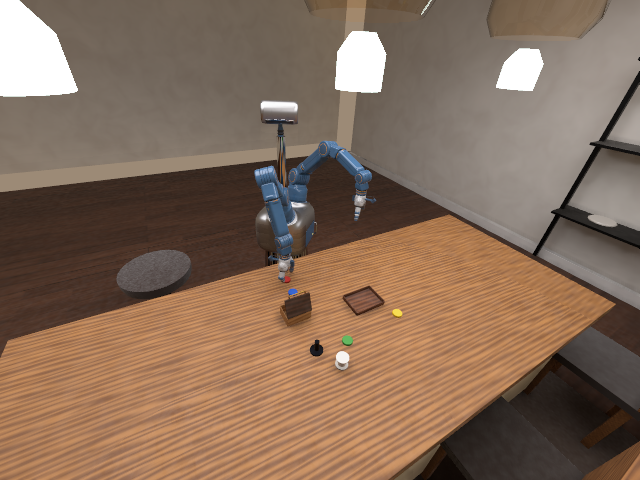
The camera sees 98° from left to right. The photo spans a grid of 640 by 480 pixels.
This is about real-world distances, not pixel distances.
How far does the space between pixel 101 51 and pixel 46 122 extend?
4.960 ft

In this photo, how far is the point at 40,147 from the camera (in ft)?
15.66

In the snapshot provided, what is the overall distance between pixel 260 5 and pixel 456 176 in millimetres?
4837

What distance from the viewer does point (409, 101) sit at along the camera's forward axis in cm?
458.9

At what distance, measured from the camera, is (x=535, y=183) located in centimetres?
327.2

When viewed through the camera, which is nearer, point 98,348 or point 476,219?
point 98,348

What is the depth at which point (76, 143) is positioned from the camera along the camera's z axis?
4.97 meters

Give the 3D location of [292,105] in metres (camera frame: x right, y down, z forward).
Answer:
(-0.145, -0.711, 1.464)

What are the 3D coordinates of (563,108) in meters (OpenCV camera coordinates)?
(2.542, -1.373, 2.891)

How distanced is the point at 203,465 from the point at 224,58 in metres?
6.39

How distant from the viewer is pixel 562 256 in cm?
319.1

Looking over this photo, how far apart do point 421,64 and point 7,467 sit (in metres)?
5.38

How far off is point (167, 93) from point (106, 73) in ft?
3.00

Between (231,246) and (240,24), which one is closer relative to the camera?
(231,246)

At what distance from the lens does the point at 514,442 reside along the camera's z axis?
1.27 metres

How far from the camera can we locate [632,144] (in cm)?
251.6

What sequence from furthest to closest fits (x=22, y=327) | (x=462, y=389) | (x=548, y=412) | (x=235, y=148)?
(x=235, y=148), (x=22, y=327), (x=548, y=412), (x=462, y=389)

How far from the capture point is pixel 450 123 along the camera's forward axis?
4041 millimetres

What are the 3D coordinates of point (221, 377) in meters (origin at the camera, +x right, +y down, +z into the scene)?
(-0.369, 0.515, 1.038)

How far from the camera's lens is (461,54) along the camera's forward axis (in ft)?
12.06

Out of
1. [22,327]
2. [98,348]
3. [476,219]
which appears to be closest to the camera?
[98,348]

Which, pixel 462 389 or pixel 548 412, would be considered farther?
pixel 548 412

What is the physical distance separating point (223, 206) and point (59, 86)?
3.81 m
